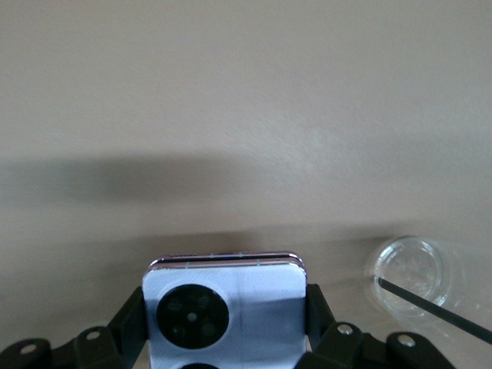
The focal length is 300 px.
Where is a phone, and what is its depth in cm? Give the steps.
Position in the image: (224, 310)
Endpoints: (146, 310), (304, 310)
Size in the image = 304 − 146 = 158 px
True size ≈ 6.9 cm
Depth = focal length × true size / size in the image = 300 × 6.9 / 158 = 13.1 cm
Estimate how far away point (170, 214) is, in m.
0.198
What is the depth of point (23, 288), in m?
0.189
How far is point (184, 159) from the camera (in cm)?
19.8
